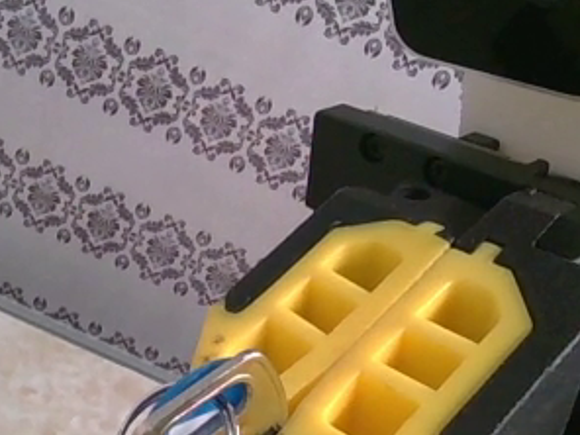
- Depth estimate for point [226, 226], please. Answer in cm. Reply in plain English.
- I'd estimate 68.8cm.
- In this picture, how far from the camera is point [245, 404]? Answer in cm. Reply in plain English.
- Point [245, 404] sits about 10.6cm away.
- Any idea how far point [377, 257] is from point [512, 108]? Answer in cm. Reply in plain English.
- Roughly 5.0cm.
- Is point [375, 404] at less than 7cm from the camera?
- No.
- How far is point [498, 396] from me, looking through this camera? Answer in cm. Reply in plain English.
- Close to 11.0cm.
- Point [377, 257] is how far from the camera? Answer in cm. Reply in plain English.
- 13.6cm, roughly.
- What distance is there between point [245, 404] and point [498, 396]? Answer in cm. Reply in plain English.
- Around 3.5cm, point to point.
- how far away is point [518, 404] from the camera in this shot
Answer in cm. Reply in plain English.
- Roughly 10.8cm from the viewpoint.
